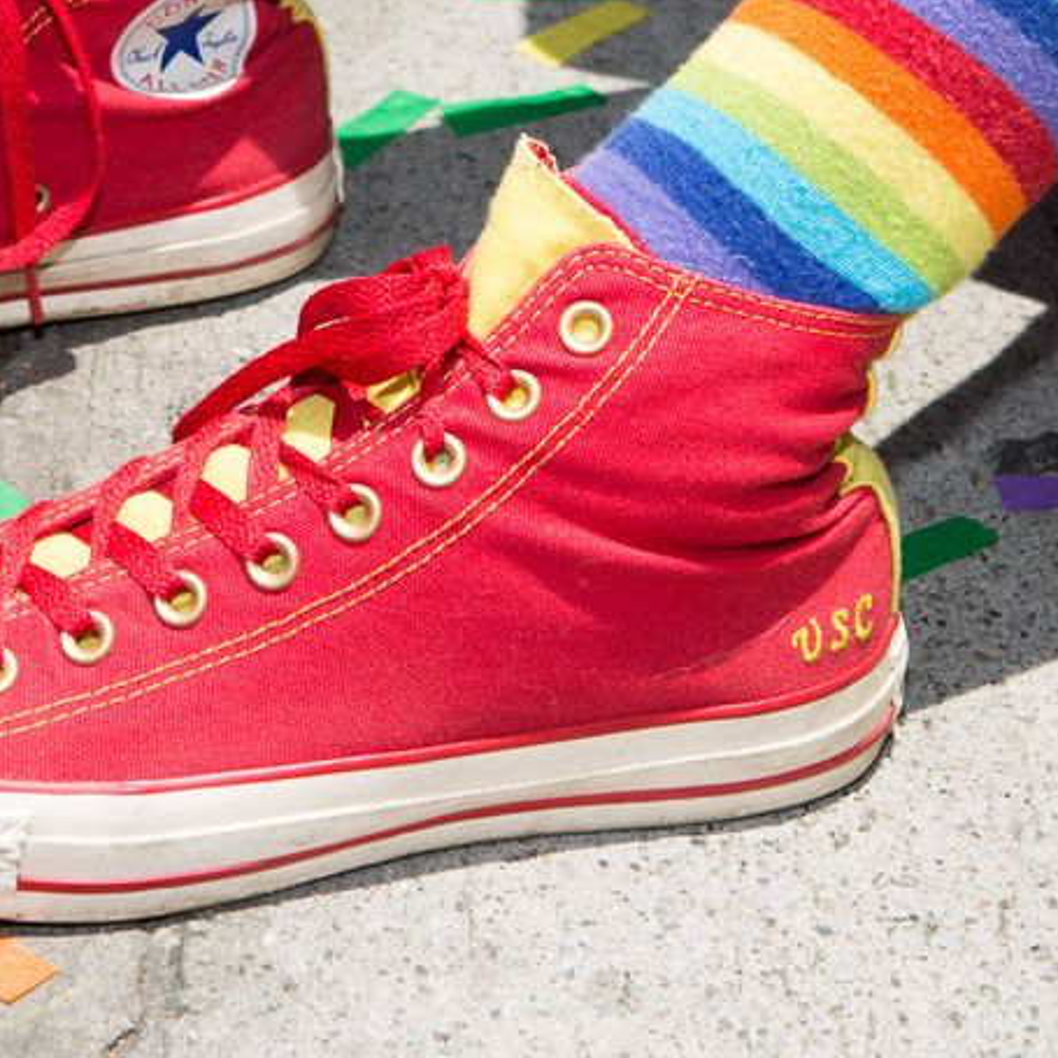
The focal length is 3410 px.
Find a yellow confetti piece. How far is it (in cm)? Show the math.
Pixel: (582, 31)
Opposite edges: (522, 52), (642, 5)
Apparent size = sqrt((642 - 522)^2 + (52 - 5)^2) = 129 px
Actual size ≈ 3.7 cm
Distance from the camera = focal length * actual size / apparent size = 3410 * 3.7 / 129 = 97.8 cm
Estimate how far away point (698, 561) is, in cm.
70.0
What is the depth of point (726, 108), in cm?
68.2
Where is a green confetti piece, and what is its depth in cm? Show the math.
Pixel: (517, 108)
Opposite edges: (445, 122), (601, 96)
Apparent size = sqrt((601 - 445)^2 + (122 - 96)^2) = 158 px
Actual size ≈ 4.3 cm
Distance from the camera = focal length * actual size / apparent size = 3410 * 4.3 / 158 = 92.8 cm
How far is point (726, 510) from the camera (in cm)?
69.0
